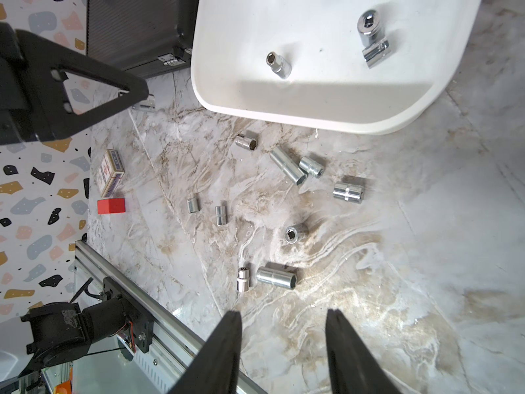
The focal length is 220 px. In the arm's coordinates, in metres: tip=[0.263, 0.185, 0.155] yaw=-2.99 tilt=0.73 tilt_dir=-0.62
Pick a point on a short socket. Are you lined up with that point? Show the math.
Short socket: at (314, 168)
Spot straight below the gripper: (365, 255)
Gap right in the picture ≈ -0.048 m
Gap up in the picture ≈ 0.079 m
Picture right, in the arm's axes = (cos(yaw), sin(yaw)) = (cos(-2.99), sin(-2.99)) = (-0.989, -0.151)
Picture up, in the arm's axes = (-sin(yaw), cos(yaw)) = (0.151, -0.989)
Move = gap right * picture right + gap up * picture up = -0.048 * (-0.989, -0.151) + 0.079 * (0.151, -0.989) = (0.059, -0.071) m
New position = tip + move = (0.263, 0.185) + (0.059, -0.071) = (0.322, 0.114) m
Distance to move = sqrt(0.059^2 + (-0.071)^2) = 0.092 m
Lined up (within 0.02 m)? 0.092 >= 0.02, so no
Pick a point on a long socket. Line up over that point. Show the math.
Long socket: at (268, 275)
Spot straight below the gripper: (365, 255)
Gap right in the picture ≈ -0.106 m
Gap up in the picture ≈ -0.033 m
Picture right, in the arm's axes = (cos(yaw), sin(yaw)) = (cos(-2.99), sin(-2.99)) = (-0.989, -0.151)
Picture up, in the arm's axes = (-sin(yaw), cos(yaw)) = (0.151, -0.989)
Move = gap right * picture right + gap up * picture up = -0.106 * (-0.989, -0.151) + (-0.033) * (0.151, -0.989) = (0.100, 0.049) m
New position = tip + move = (0.263, 0.185) + (0.100, 0.049) = (0.363, 0.234) m
Distance to move = sqrt(0.100^2 + 0.049^2) = 0.111 m
Lined up before the move (within 0.02 m)? 0.111 >= 0.02, so no
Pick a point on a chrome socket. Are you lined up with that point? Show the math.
Chrome socket: at (281, 158)
Spot straight below the gripper: (365, 255)
Gap right in the picture ≈ -0.086 m
Gap up in the picture ≈ 0.093 m
Picture right, in the arm's axes = (cos(yaw), sin(yaw)) = (cos(-2.99), sin(-2.99)) = (-0.989, -0.151)
Picture up, in the arm's axes = (-sin(yaw), cos(yaw)) = (0.151, -0.989)
Move = gap right * picture right + gap up * picture up = -0.086 * (-0.989, -0.151) + 0.093 * (0.151, -0.989) = (0.099, -0.079) m
New position = tip + move = (0.263, 0.185) + (0.099, -0.079) = (0.362, 0.106) m
Distance to move = sqrt(0.099^2 + (-0.079)^2) = 0.127 m
Lined up (within 0.02 m)? 0.127 >= 0.02, so no
